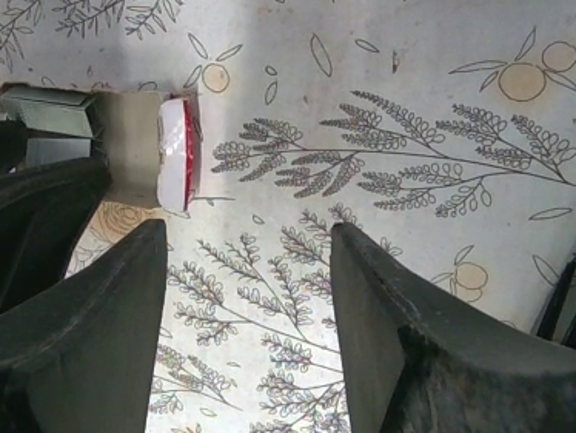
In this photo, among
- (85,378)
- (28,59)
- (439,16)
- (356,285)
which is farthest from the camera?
(28,59)

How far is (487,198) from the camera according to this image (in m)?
0.178

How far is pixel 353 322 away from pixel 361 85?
82 mm

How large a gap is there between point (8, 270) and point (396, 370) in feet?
0.395

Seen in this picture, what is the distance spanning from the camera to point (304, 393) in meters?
0.223

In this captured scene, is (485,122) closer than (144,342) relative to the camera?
No

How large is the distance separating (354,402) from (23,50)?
6.48 inches

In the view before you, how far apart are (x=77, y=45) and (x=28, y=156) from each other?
1.78 inches

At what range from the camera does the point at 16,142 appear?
0.673 feet

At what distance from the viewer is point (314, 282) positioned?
0.205m

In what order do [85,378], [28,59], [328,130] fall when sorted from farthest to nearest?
[28,59] > [328,130] > [85,378]

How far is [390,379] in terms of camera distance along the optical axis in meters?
0.089

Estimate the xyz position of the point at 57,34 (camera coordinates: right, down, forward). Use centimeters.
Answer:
(-7.9, -6.2, 19.7)

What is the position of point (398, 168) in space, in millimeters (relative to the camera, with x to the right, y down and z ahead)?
(33, -15, 182)

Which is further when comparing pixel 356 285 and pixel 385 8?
pixel 385 8

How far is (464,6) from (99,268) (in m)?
0.116

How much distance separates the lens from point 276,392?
227 millimetres

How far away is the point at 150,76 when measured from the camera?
0.193 m

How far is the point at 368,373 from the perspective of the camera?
0.106 m

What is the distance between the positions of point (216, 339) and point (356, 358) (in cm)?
11.8

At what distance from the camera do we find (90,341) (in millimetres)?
82

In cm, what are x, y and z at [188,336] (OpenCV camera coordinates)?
(-3.8, 4.5, 22.9)

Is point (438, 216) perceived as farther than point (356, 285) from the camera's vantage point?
Yes
